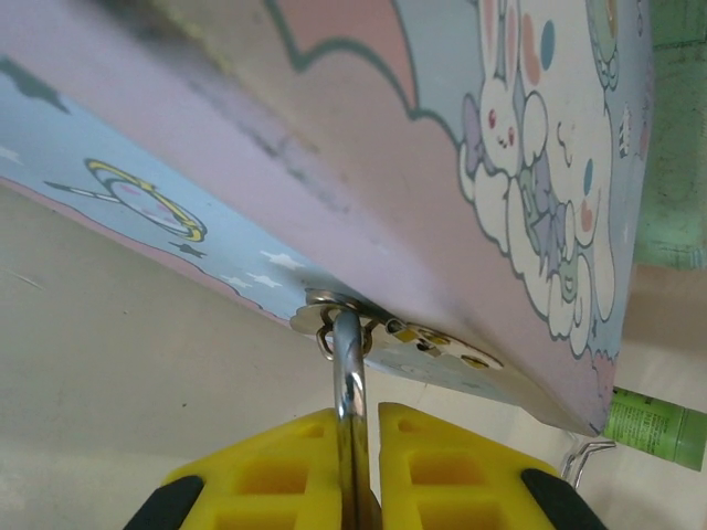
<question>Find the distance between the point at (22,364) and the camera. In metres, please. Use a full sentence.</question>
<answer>The point at (22,364) lies at roughly 0.090 m from the camera.</answer>
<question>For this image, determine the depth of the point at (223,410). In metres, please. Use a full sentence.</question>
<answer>The range from the camera to the point at (223,410) is 0.129 m.</answer>
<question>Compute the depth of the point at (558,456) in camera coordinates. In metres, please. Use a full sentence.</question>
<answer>Looking through the camera, the point at (558,456) is about 0.433 m away.</answer>
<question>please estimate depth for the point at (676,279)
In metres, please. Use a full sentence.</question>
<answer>Relative to the camera, the point at (676,279) sits at a depth of 0.647 m.</answer>
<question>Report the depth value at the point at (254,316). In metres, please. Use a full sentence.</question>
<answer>The photo places the point at (254,316) at a depth of 0.132 m.</answer>
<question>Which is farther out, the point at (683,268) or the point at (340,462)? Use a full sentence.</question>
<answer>In this photo, of the point at (683,268) and the point at (340,462), the more distant one is the point at (683,268).</answer>
